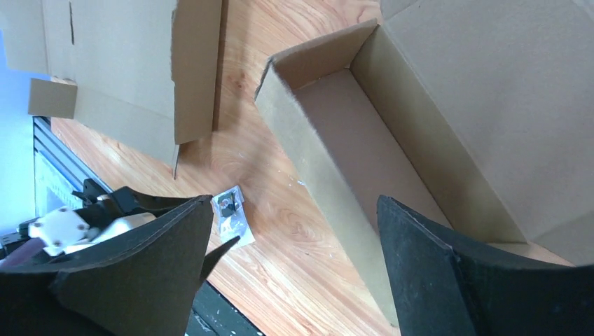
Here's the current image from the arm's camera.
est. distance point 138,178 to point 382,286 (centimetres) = 40.2
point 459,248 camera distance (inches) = 3.2
